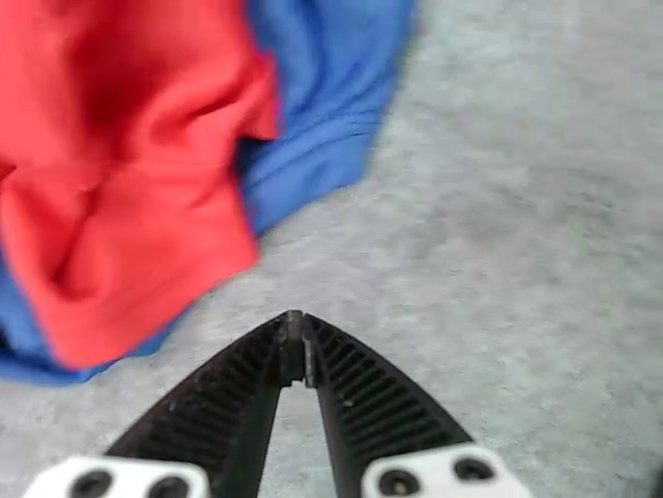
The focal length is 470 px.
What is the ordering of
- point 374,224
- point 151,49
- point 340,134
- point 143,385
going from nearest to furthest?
point 151,49 < point 340,134 < point 374,224 < point 143,385

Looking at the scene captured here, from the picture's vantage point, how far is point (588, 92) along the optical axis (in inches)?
6.38

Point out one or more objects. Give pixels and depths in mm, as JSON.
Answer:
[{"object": "blue shirt", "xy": [326, 92], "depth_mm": 157}, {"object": "crumpled red shirt", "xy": [114, 166], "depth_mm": 147}]

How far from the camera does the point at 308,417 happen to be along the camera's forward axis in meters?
0.204

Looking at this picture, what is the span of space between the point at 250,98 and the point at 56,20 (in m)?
0.056

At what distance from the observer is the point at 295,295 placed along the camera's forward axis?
188 mm

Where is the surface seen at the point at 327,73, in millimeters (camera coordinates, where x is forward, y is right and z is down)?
(156, 3, -57)

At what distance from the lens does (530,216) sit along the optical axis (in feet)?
0.577

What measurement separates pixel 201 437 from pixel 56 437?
0.553 ft

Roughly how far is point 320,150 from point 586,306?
0.122 metres

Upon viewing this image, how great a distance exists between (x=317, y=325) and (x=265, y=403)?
0.025m

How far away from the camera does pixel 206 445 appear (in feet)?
0.271

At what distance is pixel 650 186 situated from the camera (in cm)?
17.1

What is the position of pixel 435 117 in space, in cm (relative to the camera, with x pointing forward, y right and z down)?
(16.6, 4.1, -4.5)

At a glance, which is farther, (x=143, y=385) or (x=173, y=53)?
(x=143, y=385)

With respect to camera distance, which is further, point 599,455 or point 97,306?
point 599,455

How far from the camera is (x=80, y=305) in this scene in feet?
0.468

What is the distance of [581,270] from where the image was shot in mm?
182
